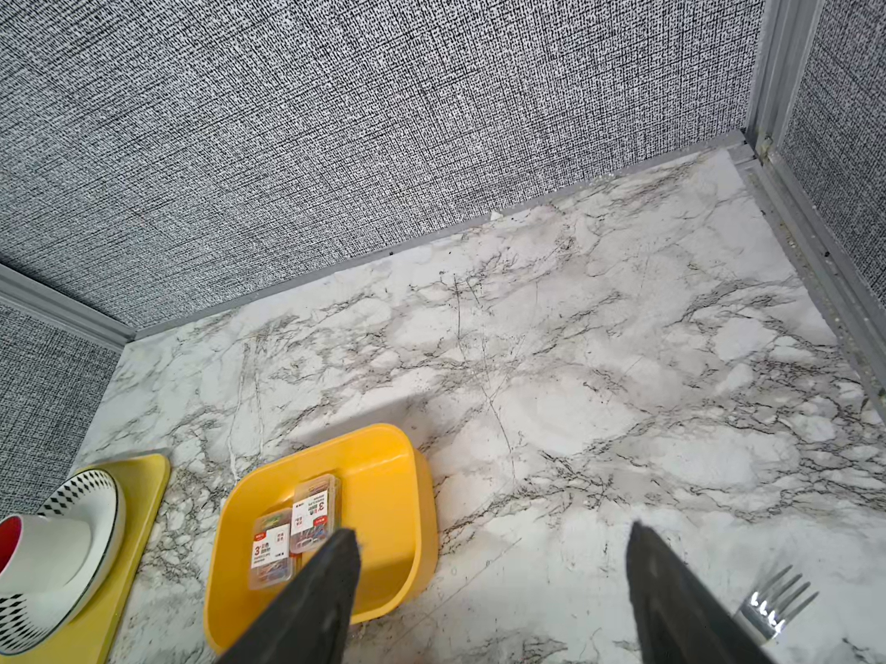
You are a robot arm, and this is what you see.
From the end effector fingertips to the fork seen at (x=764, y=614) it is 343 millimetres.
